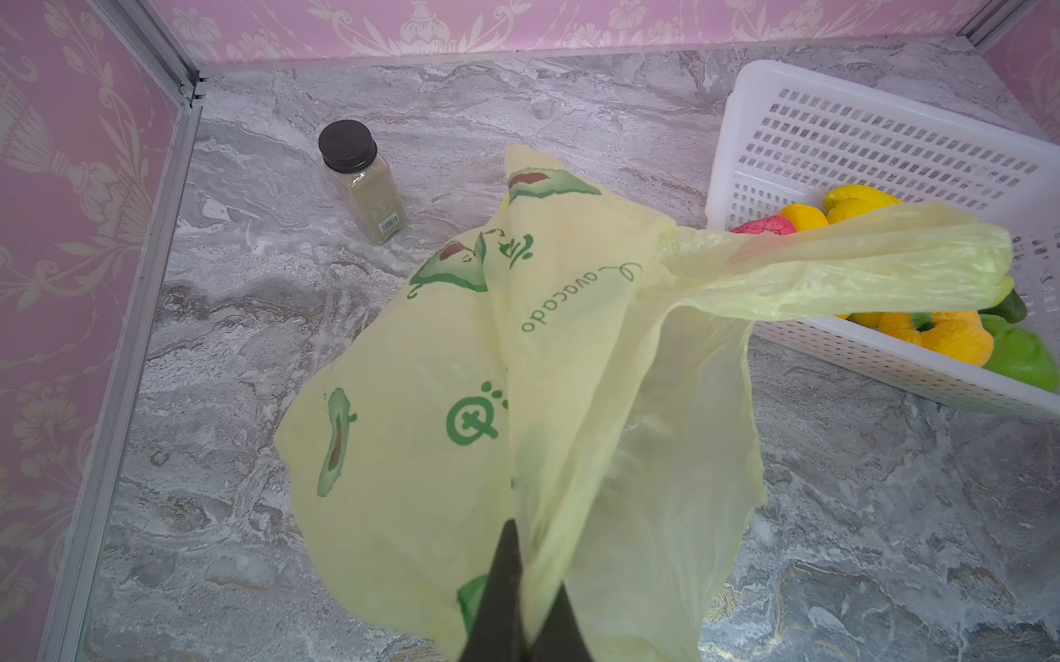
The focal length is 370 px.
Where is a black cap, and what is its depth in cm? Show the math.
Position in the image: (348, 145)
Edges: (338, 121), (356, 171)
Size in pixels = √((356 - 338)² + (171 - 121)²) = 53 px
Real size ≈ 4.2 cm
Depth = focal length × real size / size in pixels = 370 × 4.2 / 53 = 29.3 cm
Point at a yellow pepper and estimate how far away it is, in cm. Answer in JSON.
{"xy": [951, 334], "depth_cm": 30.7}
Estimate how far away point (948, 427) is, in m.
0.357
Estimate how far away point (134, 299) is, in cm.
38.0
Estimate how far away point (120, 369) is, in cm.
34.8
